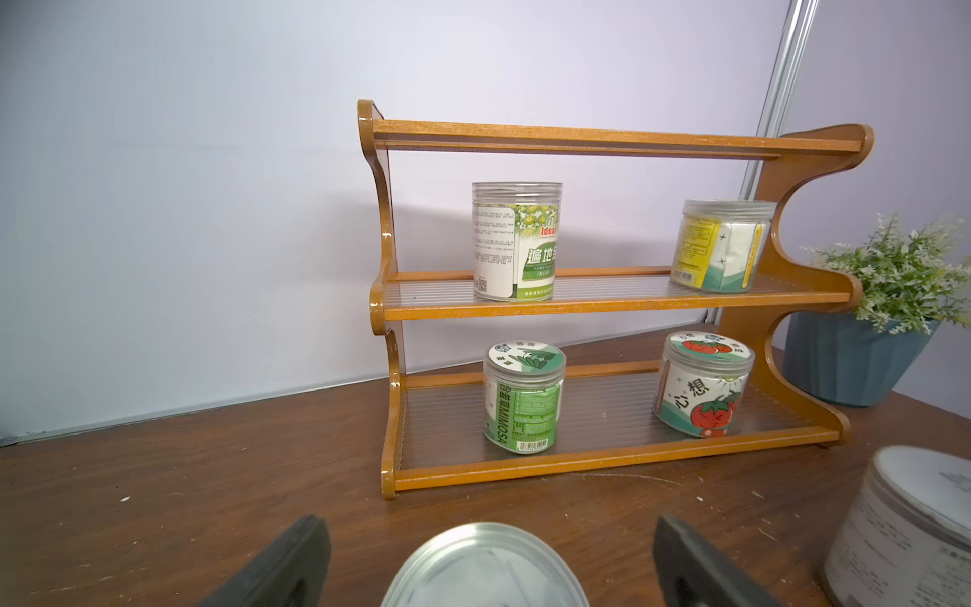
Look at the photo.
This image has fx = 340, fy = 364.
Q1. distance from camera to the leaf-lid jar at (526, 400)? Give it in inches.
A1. 12.7 inches

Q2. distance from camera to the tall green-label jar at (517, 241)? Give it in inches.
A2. 11.9 inches

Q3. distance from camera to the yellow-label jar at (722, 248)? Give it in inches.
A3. 13.7 inches

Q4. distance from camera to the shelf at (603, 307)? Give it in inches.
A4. 12.3 inches

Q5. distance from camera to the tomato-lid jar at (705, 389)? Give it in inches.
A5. 13.8 inches

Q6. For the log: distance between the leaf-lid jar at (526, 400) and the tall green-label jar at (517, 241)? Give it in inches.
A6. 5.4 inches

